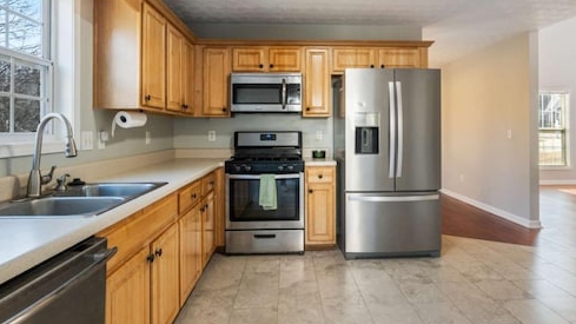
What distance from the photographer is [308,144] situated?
4172 mm

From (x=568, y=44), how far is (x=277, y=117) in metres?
7.66

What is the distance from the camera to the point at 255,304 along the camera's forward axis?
2.62m

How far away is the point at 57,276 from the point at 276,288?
2.01 meters

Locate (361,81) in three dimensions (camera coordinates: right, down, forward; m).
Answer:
(0.69, -0.76, 3.38)

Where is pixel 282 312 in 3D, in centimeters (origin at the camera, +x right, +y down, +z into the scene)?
(-3, 100, 249)

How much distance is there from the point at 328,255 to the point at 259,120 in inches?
64.5

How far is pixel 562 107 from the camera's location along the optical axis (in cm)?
811

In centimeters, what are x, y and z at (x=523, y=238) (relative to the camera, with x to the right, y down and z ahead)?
(264, 85, 400)

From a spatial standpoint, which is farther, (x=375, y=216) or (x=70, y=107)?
(x=375, y=216)

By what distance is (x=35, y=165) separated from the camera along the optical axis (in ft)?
5.92

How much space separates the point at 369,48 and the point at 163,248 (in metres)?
2.90

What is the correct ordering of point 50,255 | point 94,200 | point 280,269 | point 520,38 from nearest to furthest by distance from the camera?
1. point 50,255
2. point 94,200
3. point 280,269
4. point 520,38

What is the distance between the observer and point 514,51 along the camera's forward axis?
4.63 metres

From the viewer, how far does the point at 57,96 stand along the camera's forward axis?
2.24m

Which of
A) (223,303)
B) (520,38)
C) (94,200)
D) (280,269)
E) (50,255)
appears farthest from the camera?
(520,38)

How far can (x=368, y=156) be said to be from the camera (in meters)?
3.42

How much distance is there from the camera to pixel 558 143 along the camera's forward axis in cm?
816

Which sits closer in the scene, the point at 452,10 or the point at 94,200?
the point at 94,200

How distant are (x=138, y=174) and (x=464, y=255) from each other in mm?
3031

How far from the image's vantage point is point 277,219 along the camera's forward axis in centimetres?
365

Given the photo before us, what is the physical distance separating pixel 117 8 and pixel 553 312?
3.52 m
